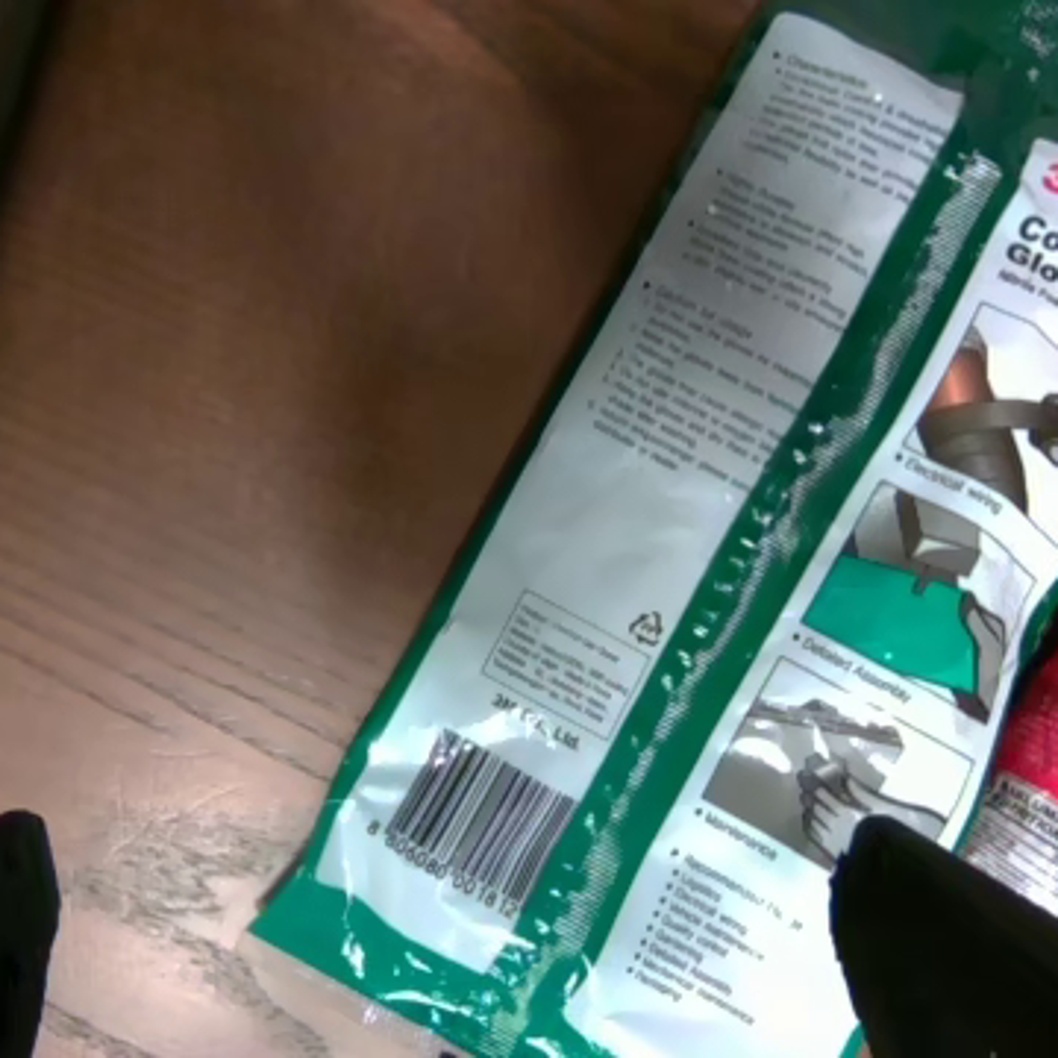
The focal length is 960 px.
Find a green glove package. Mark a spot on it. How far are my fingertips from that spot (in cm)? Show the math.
Where the fingertips would meet: at (421, 877), depth ≈ 9.5 cm
Green glove package: at (977, 207), depth ≈ 22.1 cm
Forward = object depth - fingertip depth = 22.1 - 9.5 = 12.6 cm
Right of the fingertips ≈ 12.9 cm
Down from the fingertips ≈ -11.1 cm
Total distance = sqrt(forward^2 + right^2 + down^2) = sqrt(12.6^2 + 12.9^2 + (-11.1)^2) = 21.2 cm
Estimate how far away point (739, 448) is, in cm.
22.3
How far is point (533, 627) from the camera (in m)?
0.23
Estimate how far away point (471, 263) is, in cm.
23.5
